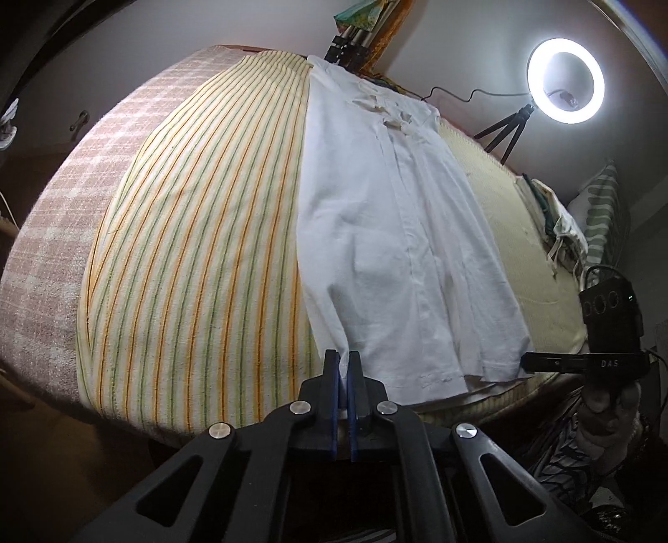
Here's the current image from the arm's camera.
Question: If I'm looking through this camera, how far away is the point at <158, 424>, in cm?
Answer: Approximately 9.4 cm.

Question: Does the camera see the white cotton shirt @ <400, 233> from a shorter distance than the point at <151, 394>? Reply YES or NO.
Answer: NO.

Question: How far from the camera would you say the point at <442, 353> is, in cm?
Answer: Approximately 15.0 cm.

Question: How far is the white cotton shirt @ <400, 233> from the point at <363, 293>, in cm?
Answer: Approximately 7.2 cm.

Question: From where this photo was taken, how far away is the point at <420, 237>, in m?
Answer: Approximately 0.204 m.

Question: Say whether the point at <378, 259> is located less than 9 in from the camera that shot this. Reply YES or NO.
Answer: YES.

